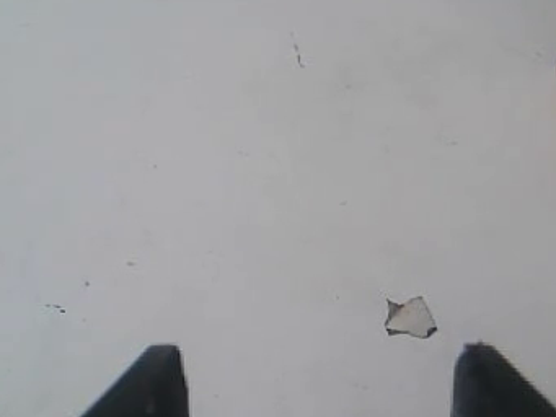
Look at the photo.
From the camera's viewpoint, is point 529,25 closer in than point 338,305? Yes or no?
Answer:
No.
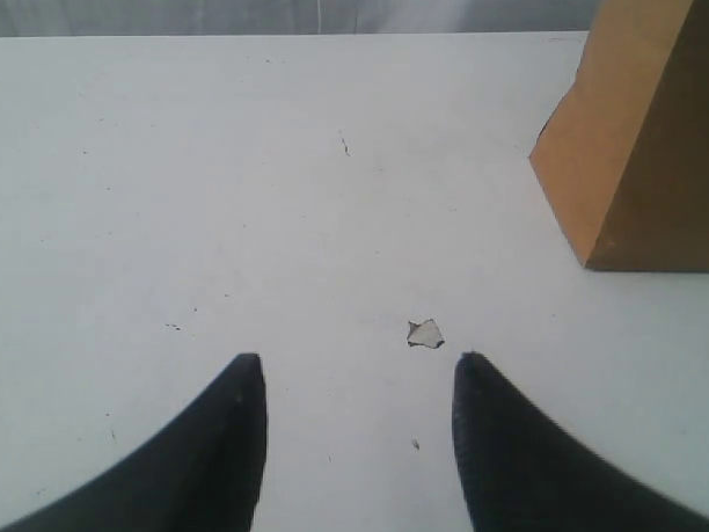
From the camera's viewpoint, is point 689,469 closer in than point 210,172? Yes or no?
Answer:
Yes.
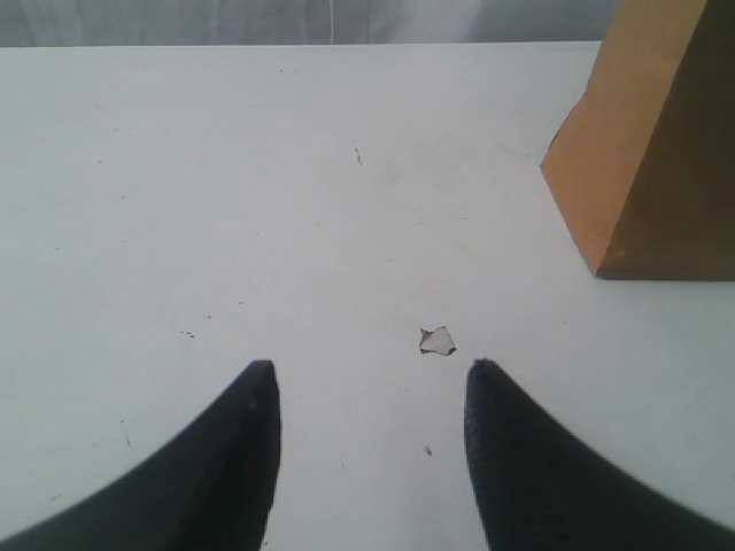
From the camera's viewpoint, is point 310,249 closer in than point 144,115? Yes or no?
Answer:
Yes.
